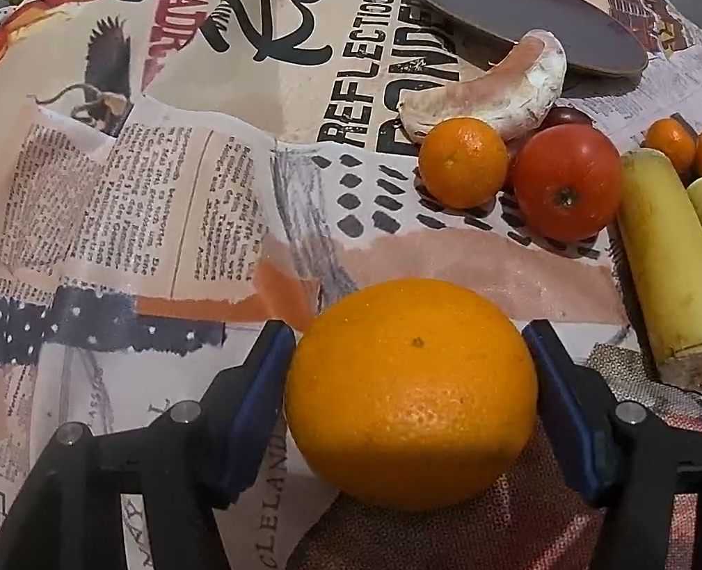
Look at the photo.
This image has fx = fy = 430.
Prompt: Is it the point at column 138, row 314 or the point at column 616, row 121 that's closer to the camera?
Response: the point at column 138, row 314

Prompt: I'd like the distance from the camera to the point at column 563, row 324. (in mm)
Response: around 139 millimetres

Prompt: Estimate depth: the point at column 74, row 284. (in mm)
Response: around 141 millimetres

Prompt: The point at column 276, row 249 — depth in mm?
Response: around 157 millimetres

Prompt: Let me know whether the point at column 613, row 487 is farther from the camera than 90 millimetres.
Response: no

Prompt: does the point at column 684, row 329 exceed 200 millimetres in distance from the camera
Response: no

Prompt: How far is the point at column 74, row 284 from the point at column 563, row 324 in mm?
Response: around 182 millimetres

